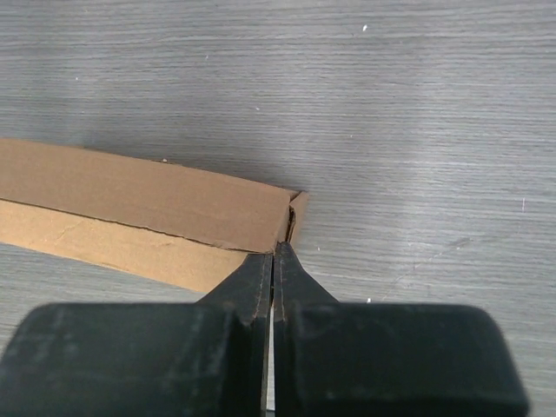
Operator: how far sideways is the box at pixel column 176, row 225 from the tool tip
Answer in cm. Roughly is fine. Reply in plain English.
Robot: To line the gripper up with the box, it needs to move 4 cm left.
